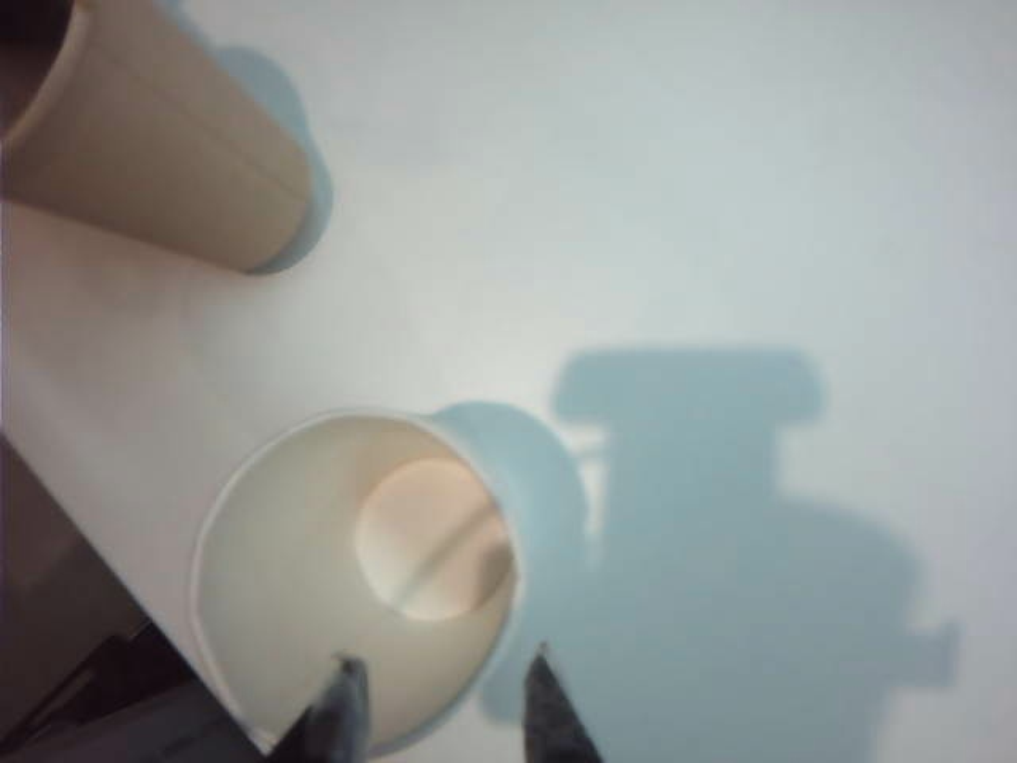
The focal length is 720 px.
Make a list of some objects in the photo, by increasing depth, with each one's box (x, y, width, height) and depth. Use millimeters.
1. white paper cup: [2, 0, 309, 270], 166 mm
2. white paper cup: [189, 412, 331, 337], 240 mm

